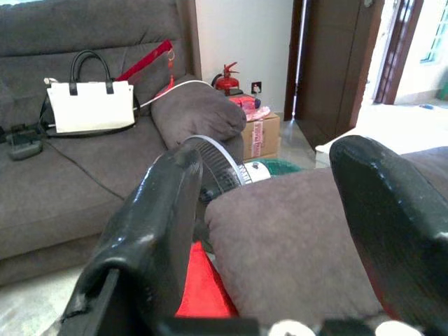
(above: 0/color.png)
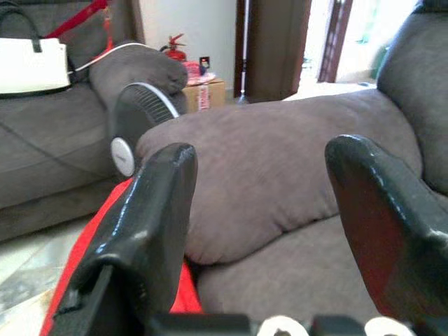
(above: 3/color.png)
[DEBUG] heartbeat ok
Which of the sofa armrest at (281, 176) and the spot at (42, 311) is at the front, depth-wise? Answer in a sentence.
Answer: The sofa armrest at (281, 176) is nearer.
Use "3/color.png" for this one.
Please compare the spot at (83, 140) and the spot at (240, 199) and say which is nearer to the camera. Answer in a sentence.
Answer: The spot at (240, 199) is in front.
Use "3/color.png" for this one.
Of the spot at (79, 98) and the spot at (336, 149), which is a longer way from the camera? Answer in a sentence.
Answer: The spot at (79, 98) is farther.
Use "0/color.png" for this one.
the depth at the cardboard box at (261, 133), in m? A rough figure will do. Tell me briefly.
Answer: 1.19 meters or so.
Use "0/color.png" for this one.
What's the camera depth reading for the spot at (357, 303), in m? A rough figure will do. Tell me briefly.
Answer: Around 0.41 meters.
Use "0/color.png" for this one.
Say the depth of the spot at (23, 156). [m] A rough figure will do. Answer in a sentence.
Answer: It's 0.87 meters away.
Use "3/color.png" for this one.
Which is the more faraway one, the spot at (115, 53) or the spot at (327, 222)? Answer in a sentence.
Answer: The spot at (115, 53) sits farther back.
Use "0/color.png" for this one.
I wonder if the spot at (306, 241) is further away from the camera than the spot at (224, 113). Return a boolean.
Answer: False
